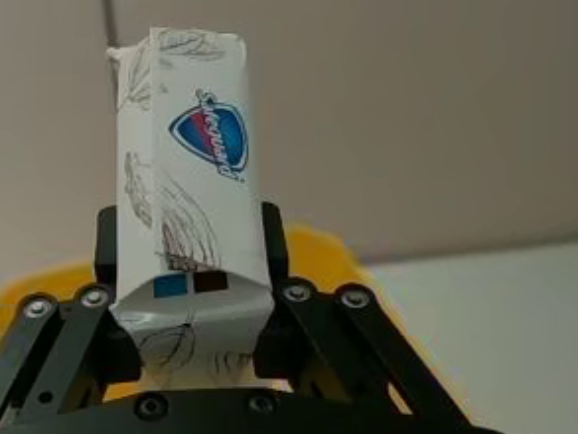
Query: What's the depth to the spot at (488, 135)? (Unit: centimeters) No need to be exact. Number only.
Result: 55
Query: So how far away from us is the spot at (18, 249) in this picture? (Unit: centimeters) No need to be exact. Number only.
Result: 55
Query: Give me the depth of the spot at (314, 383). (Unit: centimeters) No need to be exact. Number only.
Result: 16
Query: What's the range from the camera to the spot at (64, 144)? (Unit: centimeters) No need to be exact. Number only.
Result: 51
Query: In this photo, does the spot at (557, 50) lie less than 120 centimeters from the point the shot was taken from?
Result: Yes
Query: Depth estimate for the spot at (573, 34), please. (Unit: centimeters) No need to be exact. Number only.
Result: 52
